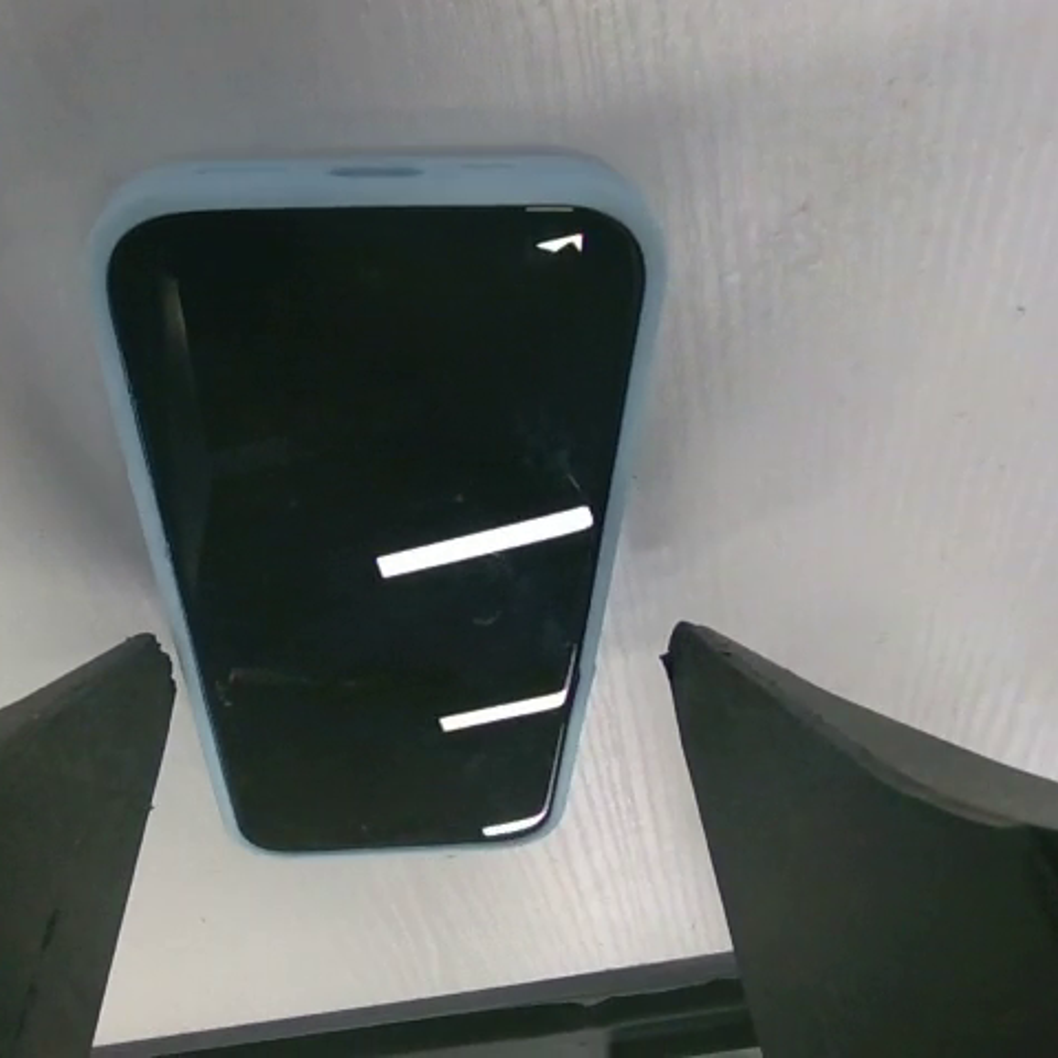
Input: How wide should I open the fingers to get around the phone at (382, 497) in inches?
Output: 2.9
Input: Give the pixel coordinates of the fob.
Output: fob not found
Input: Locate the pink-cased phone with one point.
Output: pink-cased phone not visible
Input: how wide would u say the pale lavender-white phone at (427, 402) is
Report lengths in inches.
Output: not in the image
